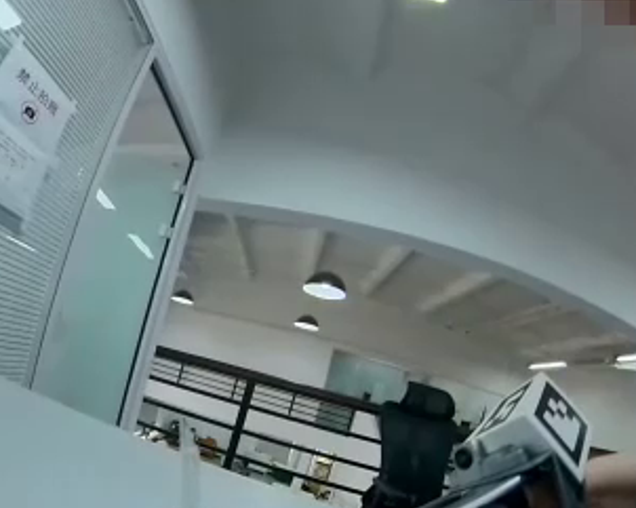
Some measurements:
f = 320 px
### Which of these two is further from the camera: the surface at 43,420, the surface at 436,313?
surface at 436,313

### Which of these two is further from the camera: the surface at 403,91, the surface at 230,157?
surface at 403,91

### Which of these two is further from the camera: the surface at 346,247, the surface at 64,201?
surface at 346,247

### From this vantage point, how far off is the surface at 285,116? Measure in m.
2.73

### In three-dimensional space, how far apart are the surface at 436,313 and the surface at 64,201? Measure in m.
5.43

